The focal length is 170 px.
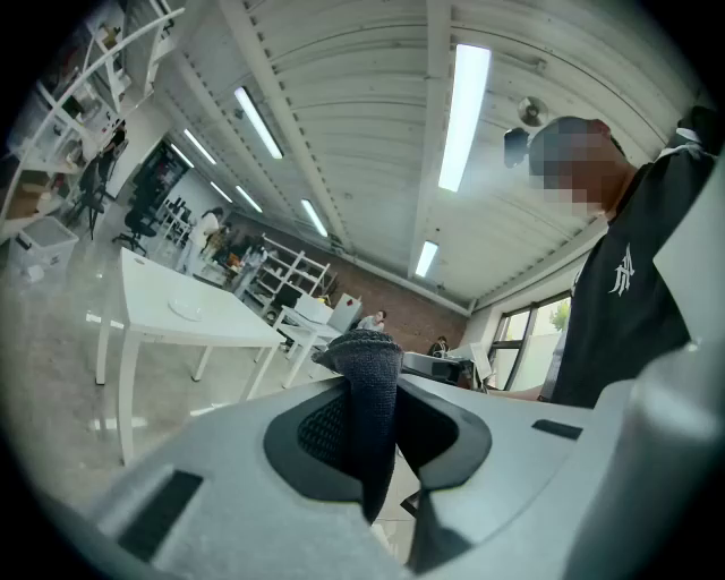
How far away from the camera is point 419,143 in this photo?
1577 millimetres

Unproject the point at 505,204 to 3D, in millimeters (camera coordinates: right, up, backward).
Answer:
(1689, 1063, -1647)

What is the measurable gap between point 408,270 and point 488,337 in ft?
8.46

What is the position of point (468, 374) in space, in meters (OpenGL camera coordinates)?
(0.160, -0.135, -0.236)

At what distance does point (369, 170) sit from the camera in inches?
91.96

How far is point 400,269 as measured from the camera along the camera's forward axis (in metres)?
5.29

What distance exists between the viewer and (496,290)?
330.2 cm

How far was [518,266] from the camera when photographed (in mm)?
2382

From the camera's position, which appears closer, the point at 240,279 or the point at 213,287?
the point at 213,287

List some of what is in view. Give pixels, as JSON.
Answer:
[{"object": "plate", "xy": [185, 306]}, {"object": "cloth", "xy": [369, 421]}]

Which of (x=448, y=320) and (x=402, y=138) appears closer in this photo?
(x=402, y=138)

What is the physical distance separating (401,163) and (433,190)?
1.850 feet

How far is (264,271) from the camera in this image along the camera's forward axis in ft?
17.82

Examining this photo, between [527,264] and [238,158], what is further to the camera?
[238,158]

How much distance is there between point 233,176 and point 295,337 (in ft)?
20.97

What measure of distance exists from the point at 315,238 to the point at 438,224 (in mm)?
4145

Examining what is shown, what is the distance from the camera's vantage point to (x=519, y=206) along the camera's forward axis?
1.55 m

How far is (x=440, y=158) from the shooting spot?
1.58 m
